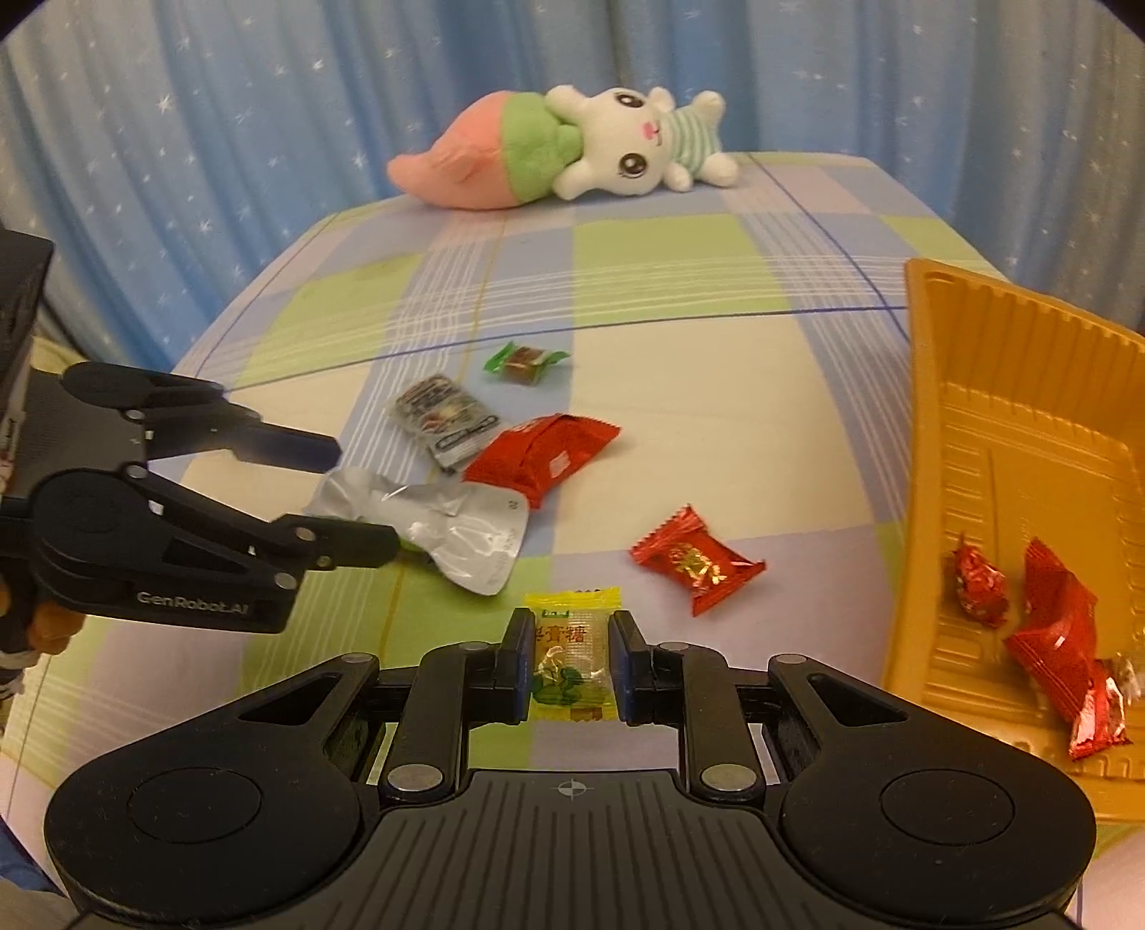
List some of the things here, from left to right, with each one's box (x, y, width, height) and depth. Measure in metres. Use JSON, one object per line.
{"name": "clear plastic snack packet", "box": [394, 374, 107, 98], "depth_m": 0.274}
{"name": "red candy wrapper", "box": [464, 414, 156, 95], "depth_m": 0.243}
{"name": "clear plastic snack packet", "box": [524, 587, 97, 135], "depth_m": 0.134}
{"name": "white plush toy", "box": [545, 85, 194, 115], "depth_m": 0.436}
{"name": "red candy wrapper", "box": [630, 505, 136, 112], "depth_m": 0.207}
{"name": "red candy wrapper", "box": [955, 538, 53, 90], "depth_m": 0.162}

